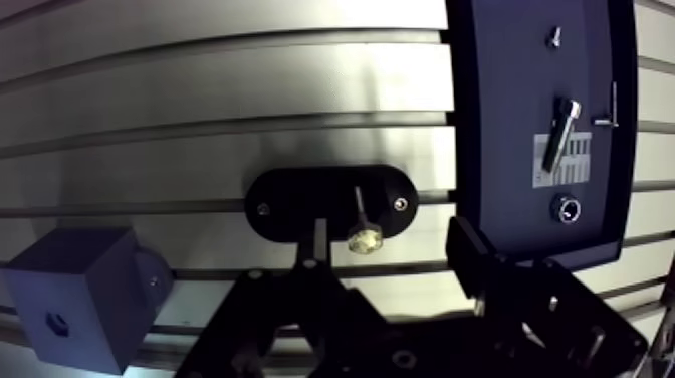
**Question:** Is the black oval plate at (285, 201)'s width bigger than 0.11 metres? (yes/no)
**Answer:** No

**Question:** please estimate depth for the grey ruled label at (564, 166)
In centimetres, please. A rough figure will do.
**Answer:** It's 22 centimetres away.

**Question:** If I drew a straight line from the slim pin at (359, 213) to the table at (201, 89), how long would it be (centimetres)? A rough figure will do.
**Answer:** Around 12 centimetres, point to point.

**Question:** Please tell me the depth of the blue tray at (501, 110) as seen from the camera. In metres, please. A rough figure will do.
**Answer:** Roughly 0.21 metres from the viewpoint.

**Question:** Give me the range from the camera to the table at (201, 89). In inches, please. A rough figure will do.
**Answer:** Around 9 inches.

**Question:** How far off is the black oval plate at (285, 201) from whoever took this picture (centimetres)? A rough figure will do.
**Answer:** It's 23 centimetres away.

